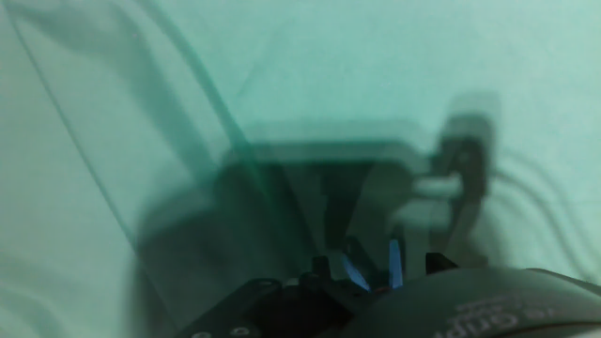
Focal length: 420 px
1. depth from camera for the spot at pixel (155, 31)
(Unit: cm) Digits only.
20.0
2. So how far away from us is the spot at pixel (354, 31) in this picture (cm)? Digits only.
20.9
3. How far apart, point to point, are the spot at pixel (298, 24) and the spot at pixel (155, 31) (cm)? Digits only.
6.8
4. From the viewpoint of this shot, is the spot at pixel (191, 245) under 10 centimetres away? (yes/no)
No.
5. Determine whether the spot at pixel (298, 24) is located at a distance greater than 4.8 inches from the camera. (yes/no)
Yes.
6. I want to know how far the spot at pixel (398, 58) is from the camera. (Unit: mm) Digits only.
210
